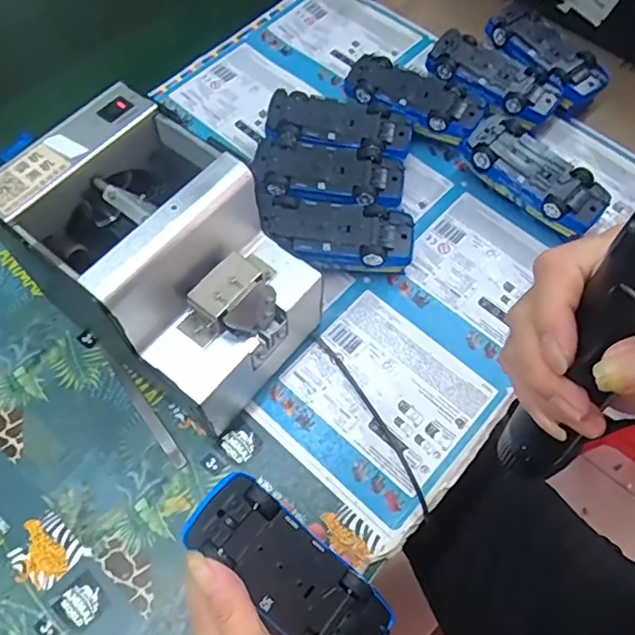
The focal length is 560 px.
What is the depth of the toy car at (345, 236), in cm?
46.8
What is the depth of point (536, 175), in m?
0.476
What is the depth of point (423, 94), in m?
0.516
